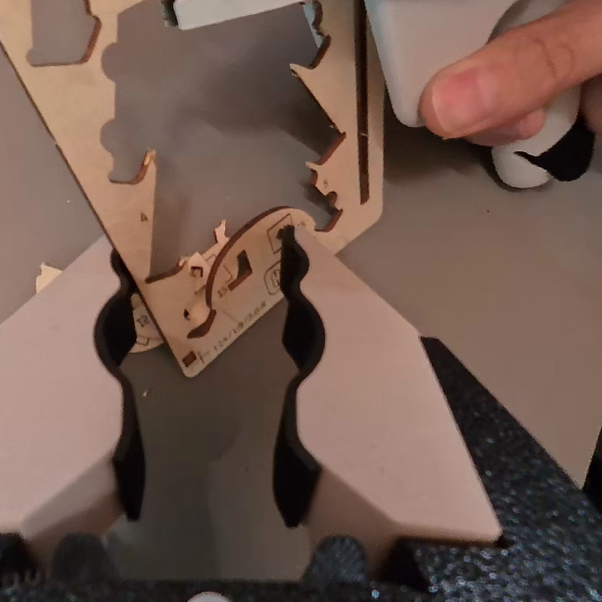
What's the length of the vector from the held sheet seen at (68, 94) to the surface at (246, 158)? 82 mm
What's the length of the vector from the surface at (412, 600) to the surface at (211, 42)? 165 mm
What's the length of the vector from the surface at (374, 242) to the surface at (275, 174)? 44 mm
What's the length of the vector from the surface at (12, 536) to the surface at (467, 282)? 177 mm
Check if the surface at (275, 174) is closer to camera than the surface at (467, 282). Yes
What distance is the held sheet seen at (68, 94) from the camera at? 87 mm
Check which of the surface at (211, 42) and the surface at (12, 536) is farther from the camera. The surface at (211, 42)
